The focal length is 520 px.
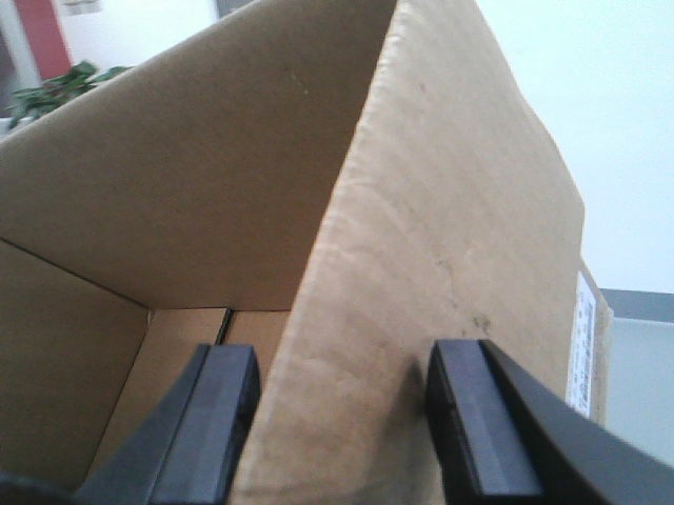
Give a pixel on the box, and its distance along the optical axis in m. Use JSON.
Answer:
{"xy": [442, 210], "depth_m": 0.121}

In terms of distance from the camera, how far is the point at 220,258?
1.153 ft

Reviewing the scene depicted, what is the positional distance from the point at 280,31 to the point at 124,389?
0.38 metres

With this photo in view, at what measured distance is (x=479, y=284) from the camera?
13.6 centimetres

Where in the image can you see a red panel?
(42, 36)

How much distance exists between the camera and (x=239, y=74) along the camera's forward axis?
0.18m

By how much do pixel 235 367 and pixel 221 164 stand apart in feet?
0.52

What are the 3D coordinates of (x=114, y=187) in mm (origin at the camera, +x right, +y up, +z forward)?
(-121, 26, 288)

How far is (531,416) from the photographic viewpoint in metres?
0.08

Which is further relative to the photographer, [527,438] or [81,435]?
[81,435]

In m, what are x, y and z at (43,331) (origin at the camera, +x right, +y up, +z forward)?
(-0.217, -0.072, 0.392)

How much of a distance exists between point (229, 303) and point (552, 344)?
0.29 meters

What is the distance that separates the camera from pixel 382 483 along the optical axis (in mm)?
101

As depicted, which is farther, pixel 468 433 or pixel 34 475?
pixel 34 475

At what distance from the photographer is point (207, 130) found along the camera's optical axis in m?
0.21

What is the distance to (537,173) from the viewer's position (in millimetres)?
177

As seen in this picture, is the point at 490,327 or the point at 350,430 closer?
the point at 350,430

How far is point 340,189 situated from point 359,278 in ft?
0.06

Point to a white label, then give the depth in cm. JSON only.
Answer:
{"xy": [585, 337], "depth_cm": 21.8}

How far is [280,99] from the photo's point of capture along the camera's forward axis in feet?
0.61

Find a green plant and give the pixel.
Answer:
(63, 88)
